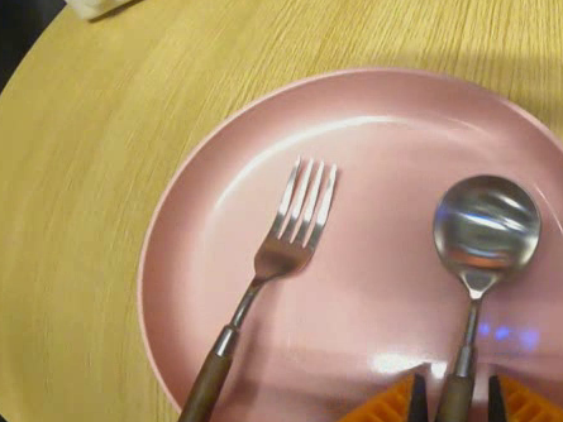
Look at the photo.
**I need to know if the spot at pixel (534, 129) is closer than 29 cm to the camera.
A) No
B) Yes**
B)

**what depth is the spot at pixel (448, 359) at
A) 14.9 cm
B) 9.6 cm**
A)

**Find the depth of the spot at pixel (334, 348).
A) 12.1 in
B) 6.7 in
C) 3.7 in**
B)

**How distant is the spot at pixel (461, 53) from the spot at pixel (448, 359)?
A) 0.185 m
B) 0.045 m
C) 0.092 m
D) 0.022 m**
A)

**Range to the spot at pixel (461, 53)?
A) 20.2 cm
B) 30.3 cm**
A)

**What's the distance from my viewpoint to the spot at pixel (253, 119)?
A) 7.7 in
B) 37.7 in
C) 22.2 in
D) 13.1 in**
A)

